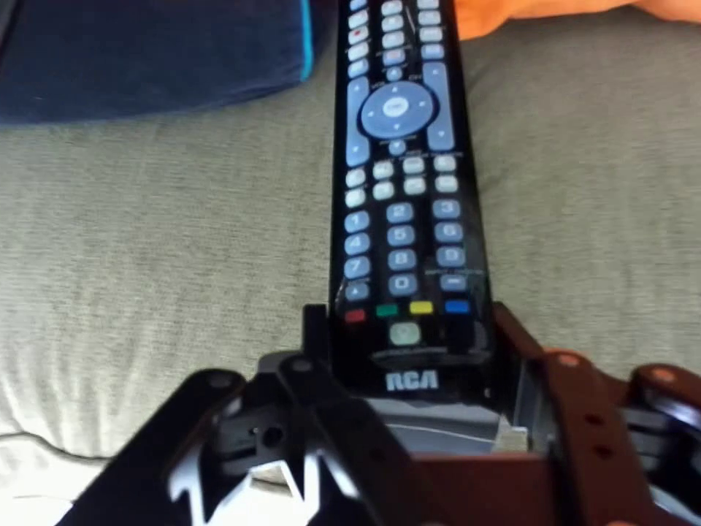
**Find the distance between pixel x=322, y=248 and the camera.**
0.374 meters

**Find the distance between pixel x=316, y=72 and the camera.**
0.422 meters

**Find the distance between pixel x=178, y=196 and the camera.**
0.369 meters

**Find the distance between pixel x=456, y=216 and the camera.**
0.160 meters

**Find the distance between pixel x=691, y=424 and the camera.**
0.112 meters

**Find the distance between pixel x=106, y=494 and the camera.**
0.082 meters

